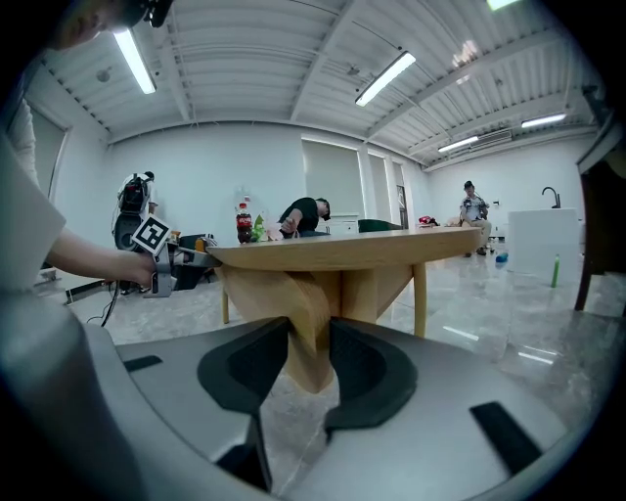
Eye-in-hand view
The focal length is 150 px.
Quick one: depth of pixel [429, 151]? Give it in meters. Close to 3.35 m.
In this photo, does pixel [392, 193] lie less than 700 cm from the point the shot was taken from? Yep.
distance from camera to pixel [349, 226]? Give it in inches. 97 in or so.
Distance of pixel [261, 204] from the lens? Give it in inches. Close to 94 in.
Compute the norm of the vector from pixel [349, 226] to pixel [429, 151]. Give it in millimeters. roughly 4080 mm
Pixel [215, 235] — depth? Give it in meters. 2.14 m, roughly.
